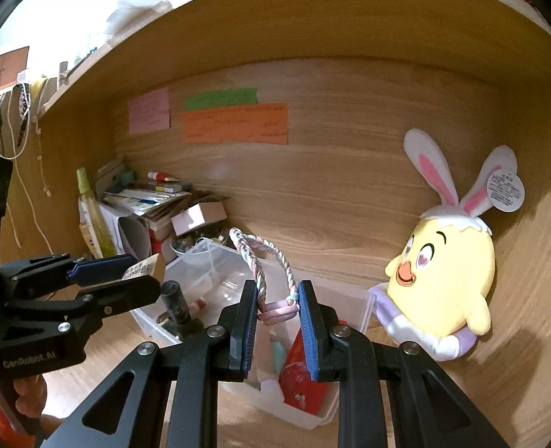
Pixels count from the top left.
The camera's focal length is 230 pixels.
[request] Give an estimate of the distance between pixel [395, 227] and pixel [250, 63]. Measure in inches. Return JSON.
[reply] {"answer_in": 12.9}
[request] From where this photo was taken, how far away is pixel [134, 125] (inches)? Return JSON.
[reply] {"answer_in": 16.2}
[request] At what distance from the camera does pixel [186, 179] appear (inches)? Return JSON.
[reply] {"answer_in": 16.6}
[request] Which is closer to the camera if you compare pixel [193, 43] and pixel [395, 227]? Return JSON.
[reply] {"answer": "pixel [193, 43]"}
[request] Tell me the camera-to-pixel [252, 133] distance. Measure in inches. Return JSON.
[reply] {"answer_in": 13.1}
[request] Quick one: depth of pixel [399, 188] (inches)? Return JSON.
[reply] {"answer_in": 11.2}
